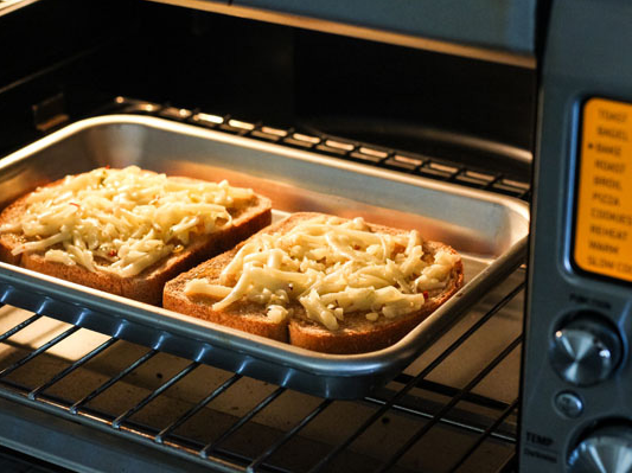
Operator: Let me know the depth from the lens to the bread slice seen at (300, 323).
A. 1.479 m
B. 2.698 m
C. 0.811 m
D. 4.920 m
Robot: C
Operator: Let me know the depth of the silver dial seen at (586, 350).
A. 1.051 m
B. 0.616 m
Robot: B
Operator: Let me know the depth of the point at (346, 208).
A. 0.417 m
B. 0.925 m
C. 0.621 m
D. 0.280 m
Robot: B
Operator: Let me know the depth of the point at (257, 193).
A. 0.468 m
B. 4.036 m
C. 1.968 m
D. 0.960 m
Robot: D
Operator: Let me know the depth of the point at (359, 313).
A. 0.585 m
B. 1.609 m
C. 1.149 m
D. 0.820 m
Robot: D
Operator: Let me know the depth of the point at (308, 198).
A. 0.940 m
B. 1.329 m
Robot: A
